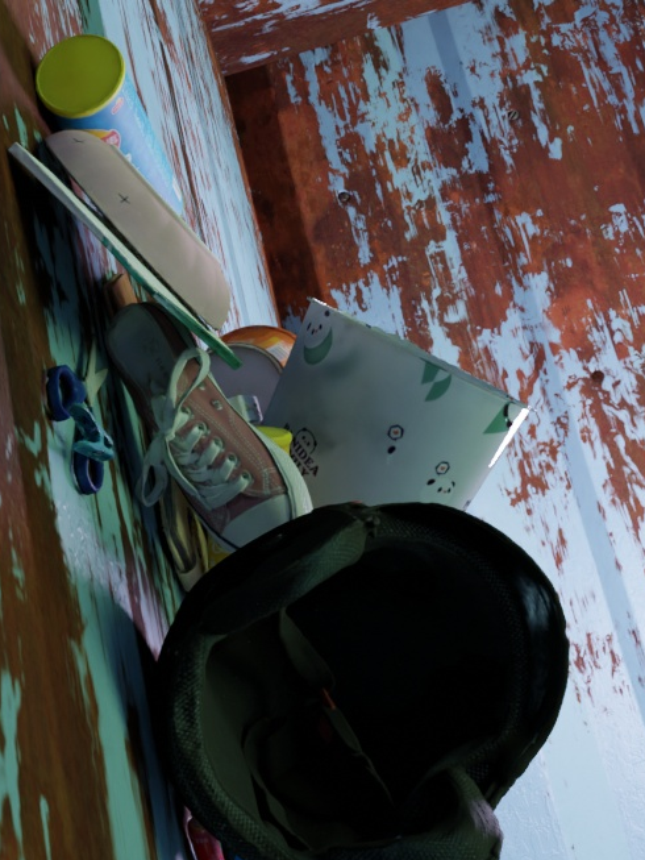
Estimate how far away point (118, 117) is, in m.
0.98
